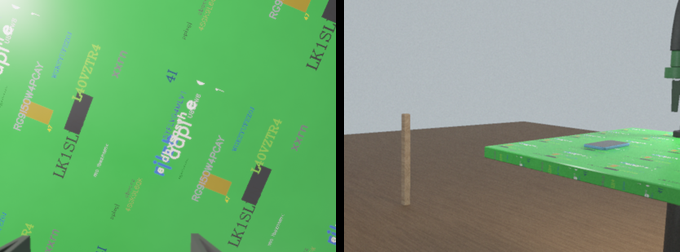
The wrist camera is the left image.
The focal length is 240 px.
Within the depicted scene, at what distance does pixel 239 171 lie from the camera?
0.671ft

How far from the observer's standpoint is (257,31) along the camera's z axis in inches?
8.24

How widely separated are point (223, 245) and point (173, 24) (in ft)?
0.61

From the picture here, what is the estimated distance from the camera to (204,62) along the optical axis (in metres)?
0.20

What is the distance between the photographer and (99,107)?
198 millimetres

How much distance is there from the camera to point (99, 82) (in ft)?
0.65

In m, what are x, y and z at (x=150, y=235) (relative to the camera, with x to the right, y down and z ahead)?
(-0.015, 0.094, 0.198)

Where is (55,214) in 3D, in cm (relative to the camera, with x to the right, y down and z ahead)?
(-9.5, 7.4, 19.3)

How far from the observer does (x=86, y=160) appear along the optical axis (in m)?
0.20

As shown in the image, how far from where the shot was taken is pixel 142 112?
0.659 ft

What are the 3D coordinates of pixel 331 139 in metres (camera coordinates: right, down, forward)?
(0.134, 0.012, 0.211)

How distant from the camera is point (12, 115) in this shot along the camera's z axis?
0.634 feet

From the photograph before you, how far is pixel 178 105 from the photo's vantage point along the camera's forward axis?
0.666ft
